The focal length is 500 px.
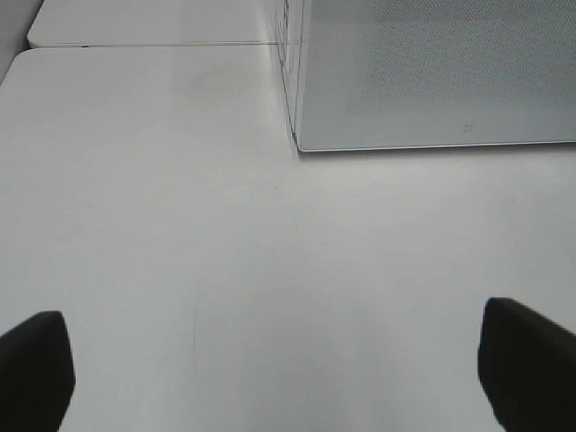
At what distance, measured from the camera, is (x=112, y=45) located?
66.9 centimetres

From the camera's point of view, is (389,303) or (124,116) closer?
(389,303)

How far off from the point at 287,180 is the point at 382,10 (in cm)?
18.3

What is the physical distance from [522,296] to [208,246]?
27.3 centimetres

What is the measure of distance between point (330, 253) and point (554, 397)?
14.25 inches

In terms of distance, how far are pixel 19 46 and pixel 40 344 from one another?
680 millimetres

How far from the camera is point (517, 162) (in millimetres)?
548

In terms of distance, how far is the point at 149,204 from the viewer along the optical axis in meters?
0.486

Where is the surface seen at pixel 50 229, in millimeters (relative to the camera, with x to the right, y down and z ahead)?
(-219, 12, 461)

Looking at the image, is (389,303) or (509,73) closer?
(389,303)

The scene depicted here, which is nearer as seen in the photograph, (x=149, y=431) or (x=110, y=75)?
(x=149, y=431)

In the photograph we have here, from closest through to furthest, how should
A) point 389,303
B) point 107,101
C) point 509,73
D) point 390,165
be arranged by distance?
point 389,303 < point 509,73 < point 390,165 < point 107,101

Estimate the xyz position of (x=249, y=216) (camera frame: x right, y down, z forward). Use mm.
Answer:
(-37, 0, 483)

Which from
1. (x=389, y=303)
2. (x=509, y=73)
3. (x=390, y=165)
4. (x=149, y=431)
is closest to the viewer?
(x=149, y=431)

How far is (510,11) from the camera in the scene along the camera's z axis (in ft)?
1.416

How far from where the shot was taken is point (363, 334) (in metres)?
0.407

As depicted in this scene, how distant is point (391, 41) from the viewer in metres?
0.443

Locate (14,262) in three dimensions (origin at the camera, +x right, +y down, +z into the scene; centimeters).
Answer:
(-23.8, 4.1, 43.6)

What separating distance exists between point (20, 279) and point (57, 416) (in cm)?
35.9

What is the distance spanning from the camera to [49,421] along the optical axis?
109 mm

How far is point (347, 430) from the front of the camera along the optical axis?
1.174ft

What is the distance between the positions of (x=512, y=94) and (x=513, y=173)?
84mm

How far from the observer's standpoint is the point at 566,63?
1.564 feet
